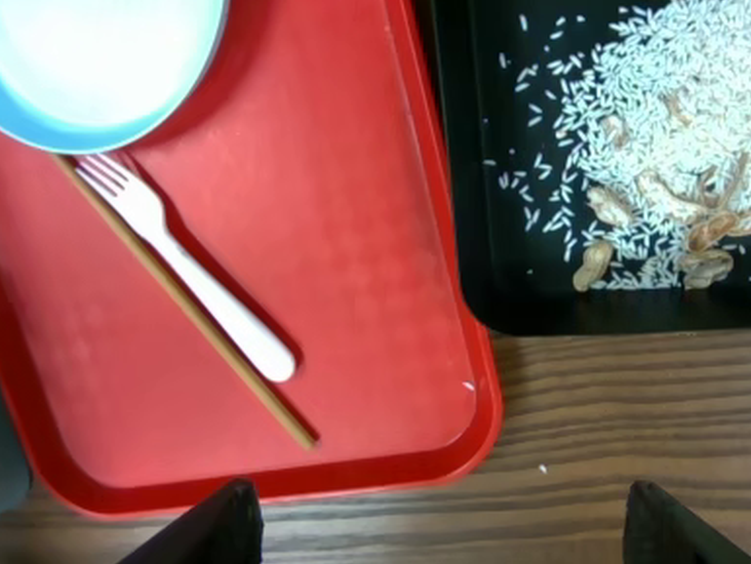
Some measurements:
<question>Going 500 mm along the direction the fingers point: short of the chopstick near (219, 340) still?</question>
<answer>no</answer>
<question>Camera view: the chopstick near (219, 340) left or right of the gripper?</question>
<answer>Left for the chopstick near (219, 340).</answer>
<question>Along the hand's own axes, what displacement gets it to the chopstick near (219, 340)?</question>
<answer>Shift 124 mm to the left, 106 mm down and 231 mm forward.</answer>
